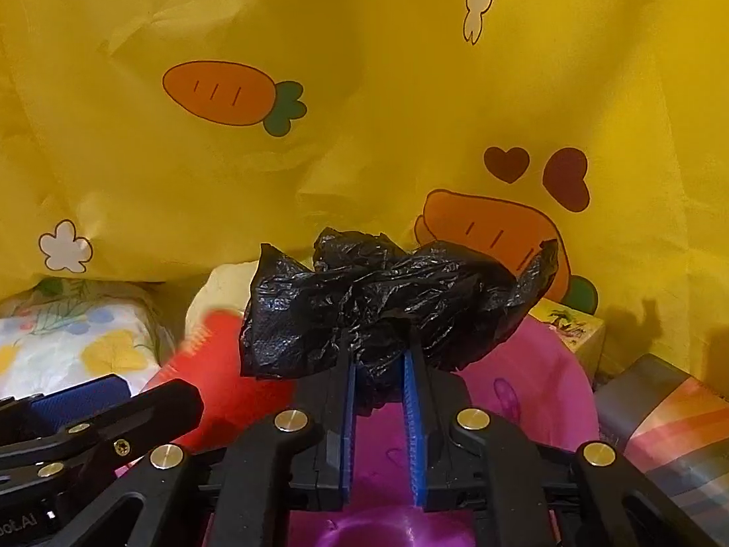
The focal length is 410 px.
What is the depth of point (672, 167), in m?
0.208
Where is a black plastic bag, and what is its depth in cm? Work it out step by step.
Pixel: (365, 289)
Opposite edges: (245, 313), (515, 328)
Apparent span = sqrt((515 - 245)^2 + (328 - 313)^2) = 270 px
Real span ≈ 9.4 cm
Depth = focal length * real span / apparent span = 410 * 9.4 / 270 = 14.3 cm
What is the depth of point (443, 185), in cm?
36.2
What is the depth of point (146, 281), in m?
0.436
